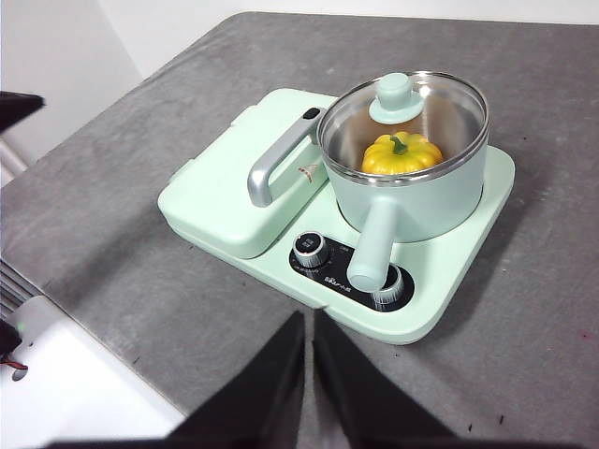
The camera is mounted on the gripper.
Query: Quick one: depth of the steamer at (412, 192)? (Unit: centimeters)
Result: 36.0 cm
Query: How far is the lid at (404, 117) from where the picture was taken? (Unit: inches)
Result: 14.8 in
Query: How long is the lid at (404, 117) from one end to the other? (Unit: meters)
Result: 0.153 m
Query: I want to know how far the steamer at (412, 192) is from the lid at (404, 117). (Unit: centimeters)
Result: 6.9 cm
